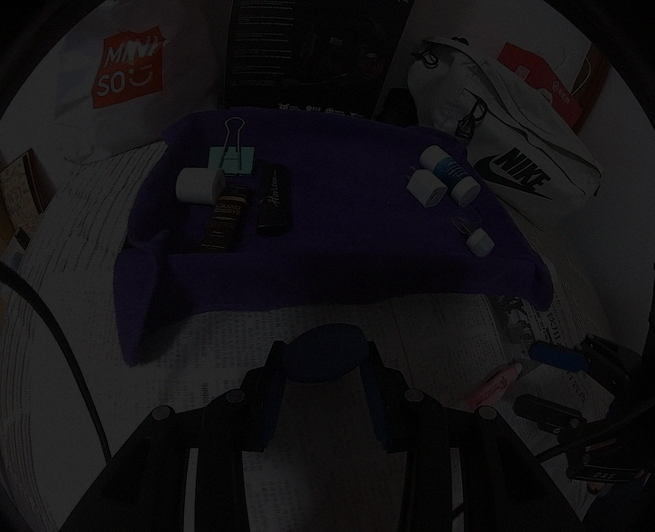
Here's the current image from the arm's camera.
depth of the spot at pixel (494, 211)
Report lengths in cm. 22.1 cm
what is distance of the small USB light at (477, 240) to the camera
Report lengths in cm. 19.3 cm
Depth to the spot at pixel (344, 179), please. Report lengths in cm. 22.2 cm
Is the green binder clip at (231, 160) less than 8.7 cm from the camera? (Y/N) N
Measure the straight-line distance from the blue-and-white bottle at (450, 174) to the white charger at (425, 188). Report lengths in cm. 5.7 cm
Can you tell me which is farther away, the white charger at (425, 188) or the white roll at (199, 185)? The white charger
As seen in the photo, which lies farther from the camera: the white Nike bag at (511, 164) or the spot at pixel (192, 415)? The white Nike bag at (511, 164)
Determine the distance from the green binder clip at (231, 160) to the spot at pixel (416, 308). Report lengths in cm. 19.4 cm
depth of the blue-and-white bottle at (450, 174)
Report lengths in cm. 23.1 cm
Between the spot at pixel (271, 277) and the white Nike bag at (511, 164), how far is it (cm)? 35.0 cm
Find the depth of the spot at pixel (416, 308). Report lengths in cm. 16.8 cm
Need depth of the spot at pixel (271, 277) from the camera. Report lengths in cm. 12.5 cm
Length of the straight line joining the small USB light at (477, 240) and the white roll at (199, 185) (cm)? 23.1 cm
